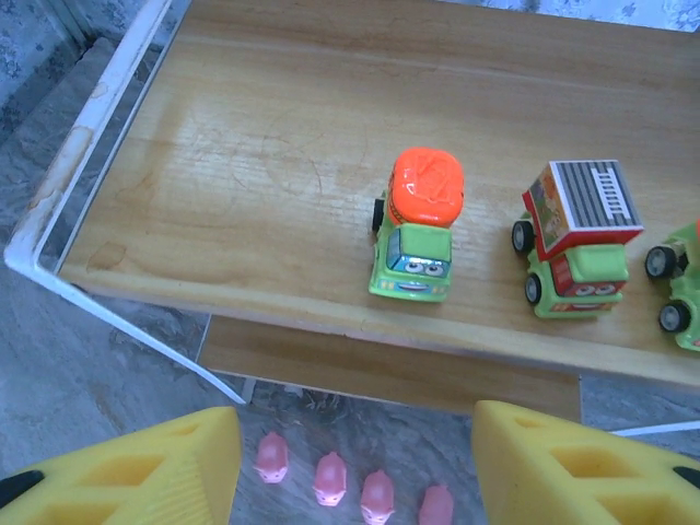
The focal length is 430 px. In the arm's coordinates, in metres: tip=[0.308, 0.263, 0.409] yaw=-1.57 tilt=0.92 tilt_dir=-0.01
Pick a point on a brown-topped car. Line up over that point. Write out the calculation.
Brown-topped car: pixel (576, 235)
Spot straight below the gripper: (354, 470)
Gap right in the picture ≈ 0.075 m
Gap up in the picture ≈ 0.060 m
Picture right, in the arm's axes = (cos(yaw), sin(yaw)) = (cos(-1.57), sin(-1.57)) = (0.001, -1.000)
Picture up, in the arm's axes = (-sin(yaw), cos(yaw)) = (1.000, 0.001)
Move = gap right · picture right + gap up · picture up = 0.075 · (0.001, -1.000) + 0.060 · (1.000, 0.001) = (0.060, -0.075) m
New position = tip + move = (0.308, 0.263) + (0.060, -0.075) = (0.368, 0.188) m
Distance to move = √(0.060² + (-0.075)²) = 0.096 m
Lined up before moving (within 0.02 m)? 0.096 ≥ 0.02, so no
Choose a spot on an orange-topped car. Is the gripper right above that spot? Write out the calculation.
Orange-topped car: pixel (418, 224)
Spot straight below the gripper: (354, 470)
Gap right in the picture ≈ 0.023 m
Gap up in the picture ≈ 0.067 m
Picture right, in the arm's axes = (cos(yaw), sin(yaw)) = (cos(-1.57), sin(-1.57)) = (0.001, -1.000)
Picture up, in the arm's axes = (-sin(yaw), cos(yaw)) = (1.000, 0.001)
Move = gap right · picture right + gap up · picture up = 0.023 · (0.001, -1.000) + 0.067 · (1.000, 0.001) = (0.067, -0.023) m
New position = tip + move = (0.308, 0.263) + (0.067, -0.023) = (0.375, 0.240) m
Distance to move = √(0.067² + (-0.023)²) = 0.071 m
Lined up (within 0.02 m)? 0.071 ≥ 0.02, so no
